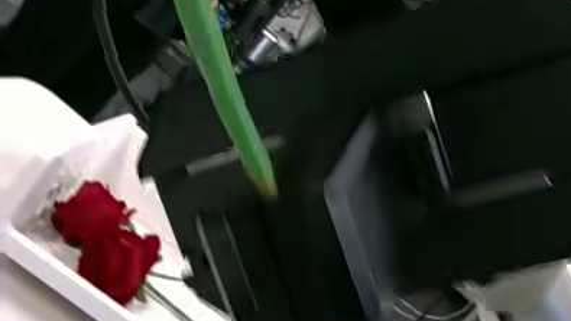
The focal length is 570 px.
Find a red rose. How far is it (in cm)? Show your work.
Pixel: (93, 211)
Edges: (62, 235), (113, 197)
Span in the image = sqrt((113 - 62)^2 + (235 - 197)^2) = 64 px
Physical span ≈ 6.9 cm
Distance = focal length * physical span / span in the image = 570 * 6.9 / 64 = 61.5 cm
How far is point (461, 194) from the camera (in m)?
0.133
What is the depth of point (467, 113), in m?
0.131
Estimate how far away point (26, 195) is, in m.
0.573
